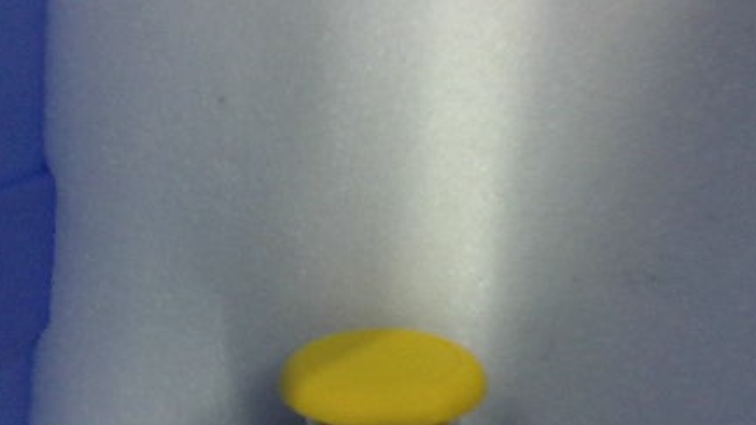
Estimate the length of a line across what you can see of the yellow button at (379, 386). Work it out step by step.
Physical size ≈ 4.0 cm
Edges: (283, 386), (485, 386)
Apparent size = 485 − 283 = 202 px
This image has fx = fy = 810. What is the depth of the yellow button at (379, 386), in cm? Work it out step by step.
Depth = focal length × physical size / apparent size = 810 × 4.0 / 202 = 16.0 cm
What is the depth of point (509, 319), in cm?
17.3
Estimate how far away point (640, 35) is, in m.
0.161
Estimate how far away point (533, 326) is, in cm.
17.4
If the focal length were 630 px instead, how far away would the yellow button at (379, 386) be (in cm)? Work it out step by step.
Depth = focal length × physical size / apparent size = 630 × 4.0 / 202 = 12.5 cm
